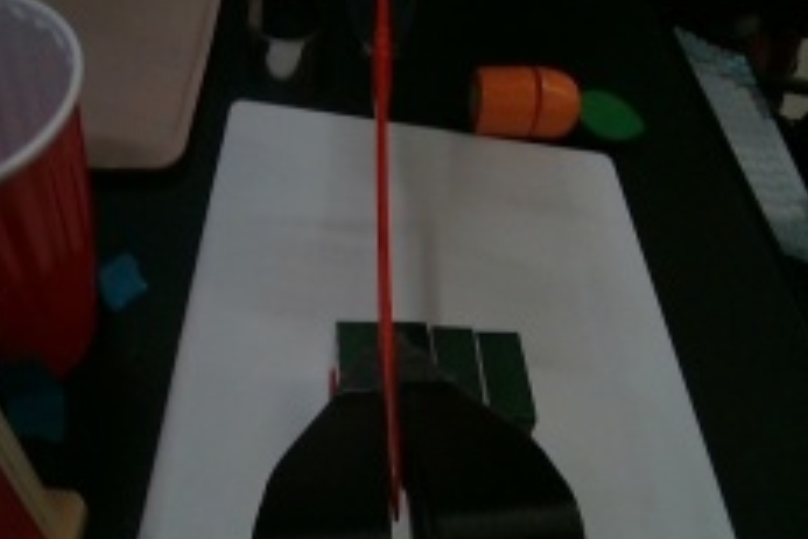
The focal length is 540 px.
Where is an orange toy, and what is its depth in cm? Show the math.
Position in the image: (526, 96)
Edges: (473, 103), (578, 103)
Span in pixels = 578 - 473 = 105 px
Physical span: about 7.7 cm
Depth = focal length * physical span / span in pixels = 540 * 7.7 / 105 = 39.6 cm
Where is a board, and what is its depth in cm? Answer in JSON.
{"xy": [288, 243], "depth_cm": 30.9}
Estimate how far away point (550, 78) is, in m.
0.378
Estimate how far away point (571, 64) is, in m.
0.457
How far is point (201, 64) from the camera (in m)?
0.376
